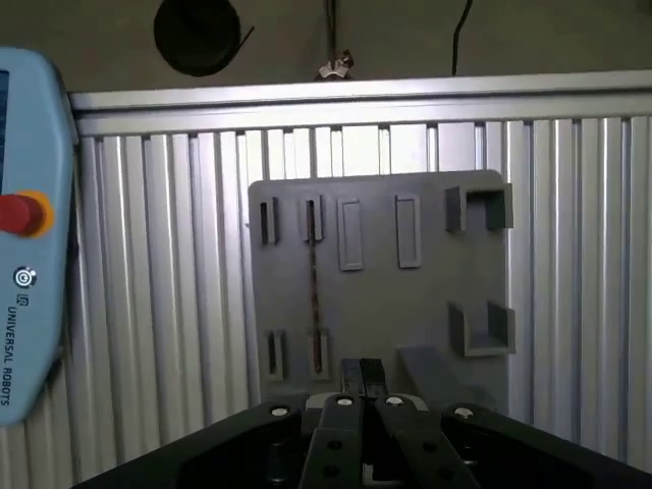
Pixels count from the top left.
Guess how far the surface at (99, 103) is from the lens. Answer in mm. 331 mm.
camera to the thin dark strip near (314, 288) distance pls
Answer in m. 0.330 m.
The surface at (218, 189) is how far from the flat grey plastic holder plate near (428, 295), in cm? 19.5 cm.
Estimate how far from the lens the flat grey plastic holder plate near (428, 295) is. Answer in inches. 13.0 in.
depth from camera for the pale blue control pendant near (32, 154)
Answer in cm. 30.3 cm.
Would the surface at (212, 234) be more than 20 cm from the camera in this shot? Yes.
